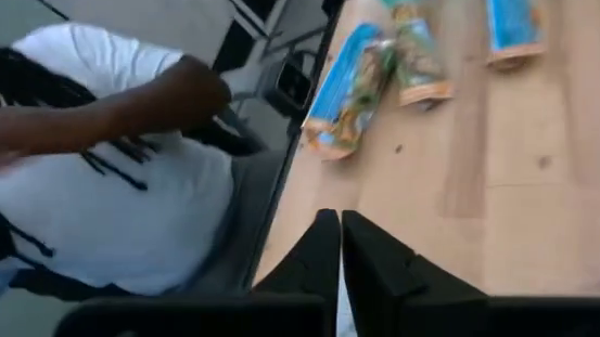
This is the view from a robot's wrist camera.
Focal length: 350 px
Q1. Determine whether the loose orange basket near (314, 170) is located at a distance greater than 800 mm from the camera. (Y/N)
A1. I can't see the loose orange basket here.

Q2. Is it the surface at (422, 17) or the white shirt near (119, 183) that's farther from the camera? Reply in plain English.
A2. Comparing the surface at (422, 17) with the white shirt near (119, 183), the object at greater depth is the white shirt near (119, 183).

